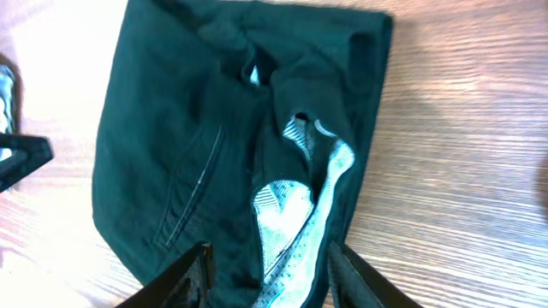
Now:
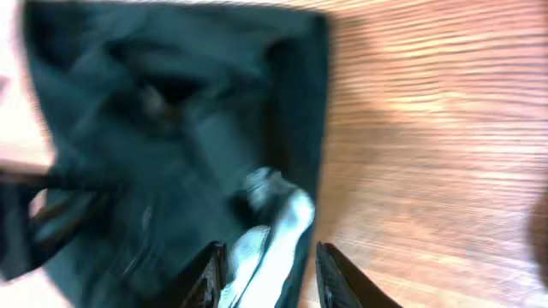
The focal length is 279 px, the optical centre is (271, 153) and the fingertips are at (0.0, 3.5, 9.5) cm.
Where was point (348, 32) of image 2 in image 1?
[405, 30]
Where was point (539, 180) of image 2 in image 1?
[547, 141]
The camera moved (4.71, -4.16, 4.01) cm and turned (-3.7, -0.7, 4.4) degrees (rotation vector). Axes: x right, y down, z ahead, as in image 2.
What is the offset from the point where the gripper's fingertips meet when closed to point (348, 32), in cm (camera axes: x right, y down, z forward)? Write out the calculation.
In image 1: (405, 30)
Lens distortion: small
With the camera's turn undone = (405, 30) rotated by (3.7, 0.7, -4.4) degrees = (403, -4)
Disparity in x = 403 − 348 = 55 px
Pixels from centre = 403 − 271 = 132 px
Depth = (focal length × move right − pixels from centre × move ahead) / disparity = (279 × 4.71 − 132 × 4.01) / 55 = (1314.09 − 529.32) / 55 = 784.77 / 55 = 14.3 cm
Right of the camera = (x − centre x) × depth / focal length = (348 − 271) × 14.3 / 279 = 3.9 cm
Down from the camera = (y − centre y) × depth / focal length = (32 − 153) × 14.3 / 279 = -6.2 cm
Offset = (right, down, depth) − fingertips = (3.9, -6.2, 14.3) − (0.0, 3.5, 9.5) = (3.9, -9.7, 4.8) cm
Would closing now pinch that exact spot? no
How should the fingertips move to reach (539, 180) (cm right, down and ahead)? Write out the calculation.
In image 1: (547, 141)
Lens distortion: small
With the camera's turn undone = (547, 141) rotated by (3.7, 0.7, -4.4) degrees = (553, 101)
Disparity in y = 101 − 180 = -79 px
Pixels from centre = 101 − 153 = -52 px
Depth = (focal length × move down − pixels from centre × move ahead) / disparity = (279 × (-4.16) − (-52) × 4.01) / (-79) = (-1160.64 − (-208.52)) / (-79) = -952.12 / (-79) = 12.1 cm
Right of the camera ≈ 11.8 cm
Down from the camera ≈ 1.2 cm
Offset = (right, down, depth) − fingertips = (11.8, 1.2, 12.1) − (0.0, 3.5, 9.5) = (11.8, -2.3, 2.6) cm
Would closing now pinch that exact spot? no
